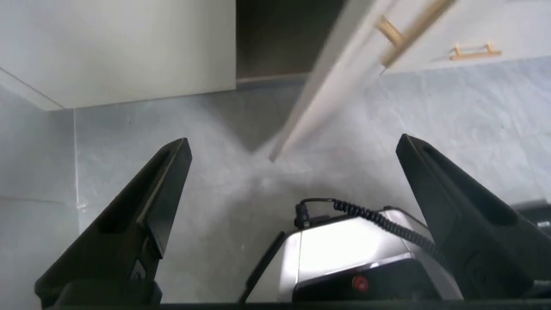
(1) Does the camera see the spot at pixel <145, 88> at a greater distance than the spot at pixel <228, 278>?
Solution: No
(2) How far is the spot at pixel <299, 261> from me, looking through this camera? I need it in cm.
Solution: Approx. 50.9 centimetres
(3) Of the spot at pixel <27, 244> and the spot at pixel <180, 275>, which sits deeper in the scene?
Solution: The spot at pixel <180, 275>
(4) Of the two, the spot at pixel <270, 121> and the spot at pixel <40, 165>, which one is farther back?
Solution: The spot at pixel <270, 121>
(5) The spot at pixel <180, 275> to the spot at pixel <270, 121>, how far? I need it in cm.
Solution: Approx. 46.3 centimetres
